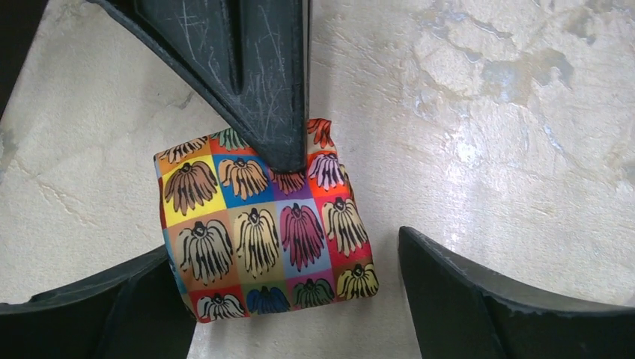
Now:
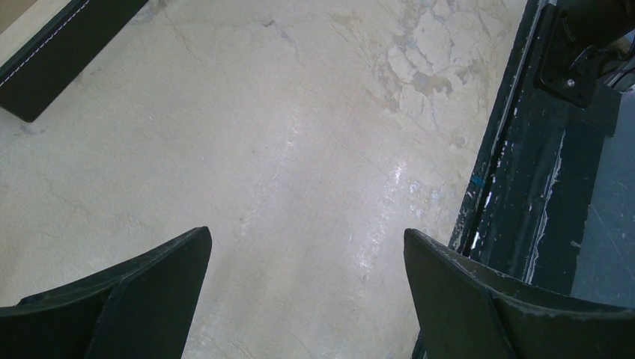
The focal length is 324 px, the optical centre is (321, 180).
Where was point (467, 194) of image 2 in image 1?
out of view
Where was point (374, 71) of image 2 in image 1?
[402, 101]
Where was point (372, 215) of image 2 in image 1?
out of view
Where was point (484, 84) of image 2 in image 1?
[632, 23]
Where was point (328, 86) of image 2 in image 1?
hidden
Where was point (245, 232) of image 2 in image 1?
out of view
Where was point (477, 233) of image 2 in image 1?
out of view
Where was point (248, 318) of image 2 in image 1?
out of view
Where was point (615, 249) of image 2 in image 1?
out of view
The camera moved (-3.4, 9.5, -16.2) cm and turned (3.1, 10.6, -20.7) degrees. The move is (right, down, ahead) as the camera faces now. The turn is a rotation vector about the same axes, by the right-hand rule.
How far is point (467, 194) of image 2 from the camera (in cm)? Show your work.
Same point in image 1: out of view, so can't triangulate
Depth ~ 33.1 cm
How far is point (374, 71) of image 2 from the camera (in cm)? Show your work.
Same point in image 1: (402, 101)
Lens distortion: small
Corrected for the turn = (402, 101) rotated by (-3.1, -10.6, 20.7) degrees = (360, 143)
Disparity in y = 143 - 71 = 72 px
Pixels from centre = 143 - 180 = -37 px
Depth = (focal length * move down - pixels from centre * move ahead) / disparity = (324 * 9.5 - (-37) * (-16.2)) / 72 = (3078 - 599.4) / 72 = 2478.6 / 72 = 34.4 cm
